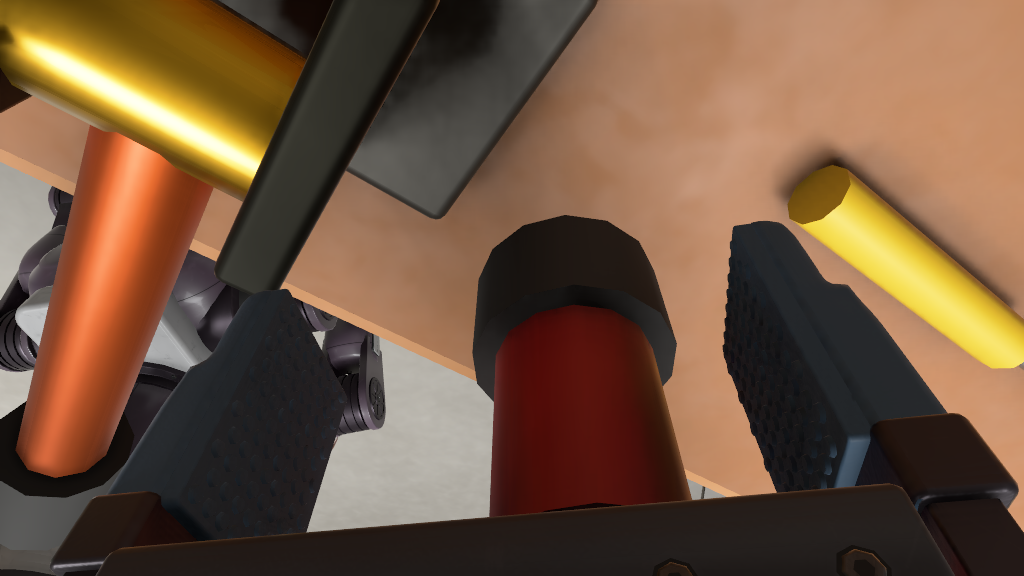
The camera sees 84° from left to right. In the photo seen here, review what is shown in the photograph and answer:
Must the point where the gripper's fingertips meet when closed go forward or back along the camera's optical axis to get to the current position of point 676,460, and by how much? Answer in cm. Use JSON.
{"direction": "back", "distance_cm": 2.1}

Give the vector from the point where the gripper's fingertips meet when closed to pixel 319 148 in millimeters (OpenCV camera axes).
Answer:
(-45, -40, 0)

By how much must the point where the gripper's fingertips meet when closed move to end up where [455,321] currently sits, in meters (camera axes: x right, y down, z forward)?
(-0.035, 0.012, 0.209)

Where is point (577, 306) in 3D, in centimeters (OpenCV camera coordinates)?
(1.5, 0.4, 13.1)

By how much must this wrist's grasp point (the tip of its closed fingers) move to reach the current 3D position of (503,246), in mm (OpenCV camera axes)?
(-3, -19, 23)

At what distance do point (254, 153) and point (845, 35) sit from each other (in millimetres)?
236

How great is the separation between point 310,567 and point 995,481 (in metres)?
0.078

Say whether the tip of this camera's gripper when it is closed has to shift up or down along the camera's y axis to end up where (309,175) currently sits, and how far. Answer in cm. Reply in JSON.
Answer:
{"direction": "up", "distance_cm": 3.5}

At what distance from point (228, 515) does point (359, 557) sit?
0.043 m

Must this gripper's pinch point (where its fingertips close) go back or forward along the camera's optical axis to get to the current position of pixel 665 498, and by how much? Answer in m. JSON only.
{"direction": "back", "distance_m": 0.034}

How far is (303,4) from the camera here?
204mm

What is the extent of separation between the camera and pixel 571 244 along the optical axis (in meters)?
0.141

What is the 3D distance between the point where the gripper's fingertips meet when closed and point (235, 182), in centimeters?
8.9

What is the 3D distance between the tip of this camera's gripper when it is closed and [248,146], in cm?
8.6

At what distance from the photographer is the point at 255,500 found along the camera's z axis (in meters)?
0.104

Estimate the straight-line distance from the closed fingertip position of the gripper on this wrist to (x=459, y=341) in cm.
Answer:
22.3

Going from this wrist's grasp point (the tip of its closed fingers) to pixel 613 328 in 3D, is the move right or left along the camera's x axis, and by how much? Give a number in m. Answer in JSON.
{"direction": "right", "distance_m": 0.022}

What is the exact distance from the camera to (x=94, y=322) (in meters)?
0.198

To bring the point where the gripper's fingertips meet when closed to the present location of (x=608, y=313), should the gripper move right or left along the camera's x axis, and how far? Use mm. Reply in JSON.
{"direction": "right", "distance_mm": 22}

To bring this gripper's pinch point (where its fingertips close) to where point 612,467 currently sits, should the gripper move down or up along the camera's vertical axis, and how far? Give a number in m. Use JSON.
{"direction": "down", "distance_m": 0.023}
